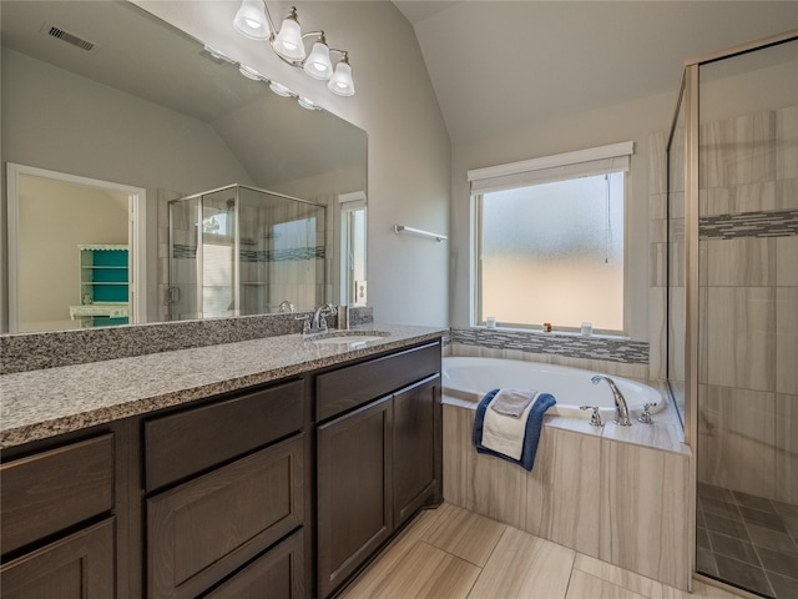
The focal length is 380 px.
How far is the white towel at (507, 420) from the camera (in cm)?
174.9
